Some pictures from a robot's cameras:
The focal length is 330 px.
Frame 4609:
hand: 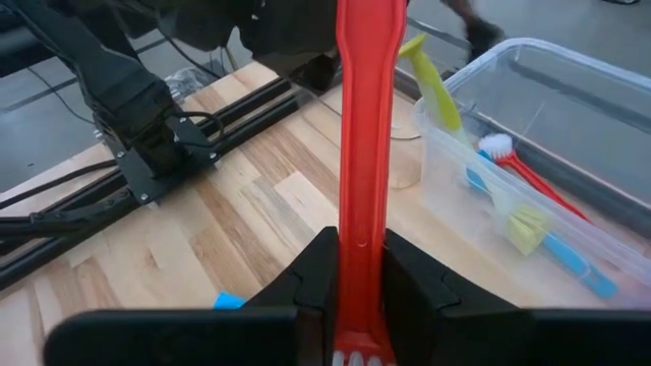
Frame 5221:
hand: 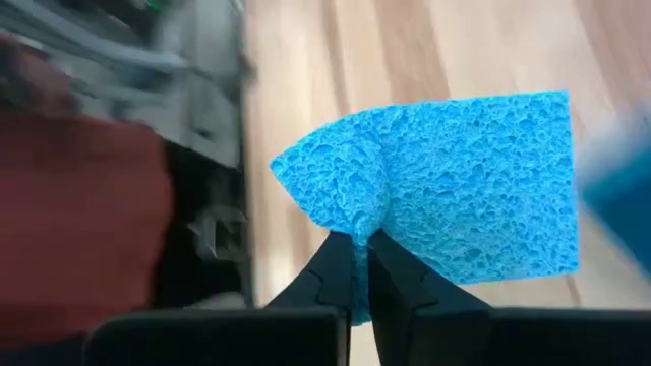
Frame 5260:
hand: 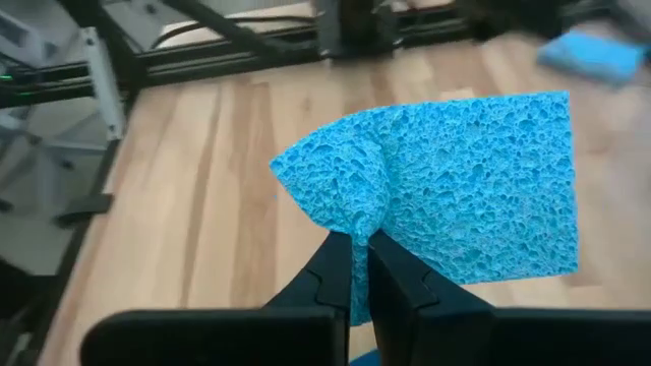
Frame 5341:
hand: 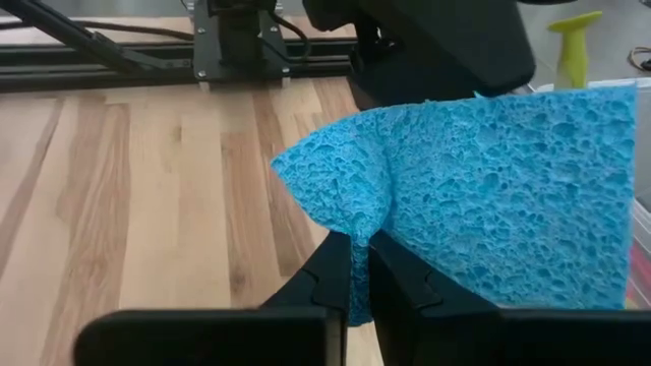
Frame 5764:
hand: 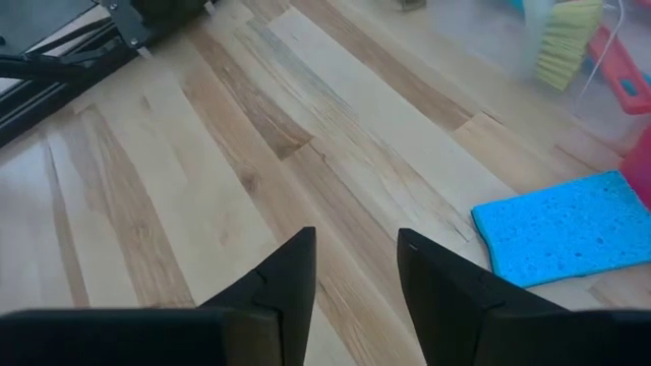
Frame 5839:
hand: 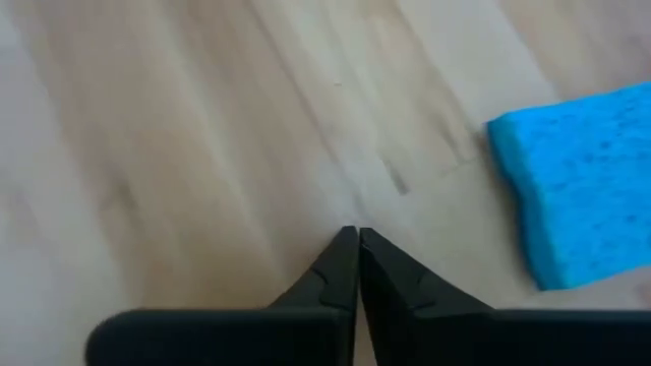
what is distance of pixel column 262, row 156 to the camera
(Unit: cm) around 9.4 cm
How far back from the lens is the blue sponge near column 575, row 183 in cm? around 9.4 cm
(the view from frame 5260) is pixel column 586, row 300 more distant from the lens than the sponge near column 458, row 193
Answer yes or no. yes
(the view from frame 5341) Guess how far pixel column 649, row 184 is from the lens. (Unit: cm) around 32.4 cm
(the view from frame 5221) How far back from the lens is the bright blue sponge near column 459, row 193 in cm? around 10.4 cm
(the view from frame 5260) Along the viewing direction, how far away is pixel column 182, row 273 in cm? around 34.6 cm
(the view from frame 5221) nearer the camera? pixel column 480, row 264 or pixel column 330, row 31 pixel column 480, row 264
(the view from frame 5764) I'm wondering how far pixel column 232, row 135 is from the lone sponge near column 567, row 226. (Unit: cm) around 30.4 cm
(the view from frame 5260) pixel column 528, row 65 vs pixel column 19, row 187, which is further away pixel column 19, row 187
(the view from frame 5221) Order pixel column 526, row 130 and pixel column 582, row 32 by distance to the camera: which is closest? pixel column 526, row 130
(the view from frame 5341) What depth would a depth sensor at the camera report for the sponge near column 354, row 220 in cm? around 9.8 cm
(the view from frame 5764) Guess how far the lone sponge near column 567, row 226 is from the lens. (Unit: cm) around 22.5 cm
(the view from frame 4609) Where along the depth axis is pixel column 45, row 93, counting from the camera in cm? around 228.0 cm
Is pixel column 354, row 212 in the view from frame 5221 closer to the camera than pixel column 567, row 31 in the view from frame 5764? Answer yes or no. yes
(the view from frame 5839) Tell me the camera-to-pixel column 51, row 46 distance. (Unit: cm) around 9.0 cm
